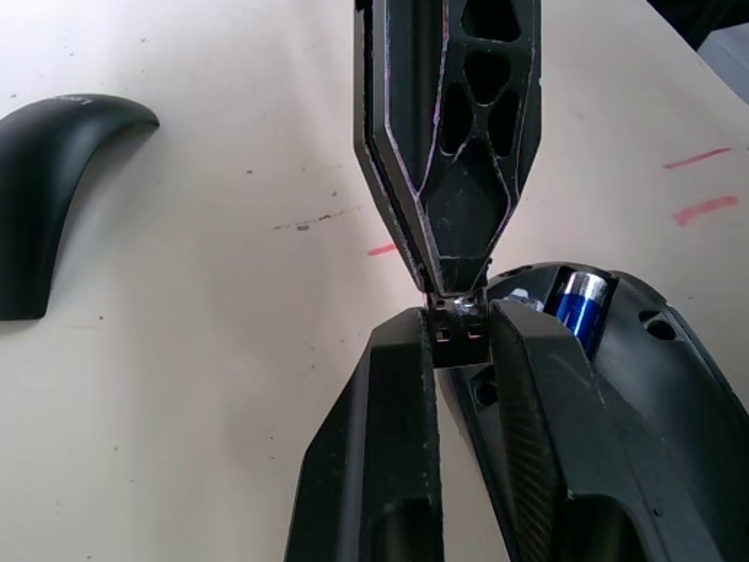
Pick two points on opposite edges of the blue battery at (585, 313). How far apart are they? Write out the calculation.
Real span: about 1.1 cm
Endpoints: (557, 306), (602, 318)
Span in the image = sqrt((602 - 557)^2 + (318 - 306)^2) = 47 px
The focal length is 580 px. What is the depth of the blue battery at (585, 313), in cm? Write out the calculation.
Depth = focal length * real span / span in the image = 580 * 1.1 / 47 = 13.6 cm
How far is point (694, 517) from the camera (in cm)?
5.8
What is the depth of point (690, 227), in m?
0.174
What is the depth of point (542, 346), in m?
0.078
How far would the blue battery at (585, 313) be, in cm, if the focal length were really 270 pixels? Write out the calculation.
Depth = focal length * real span / span in the image = 270 * 1.1 / 47 = 6.3 cm
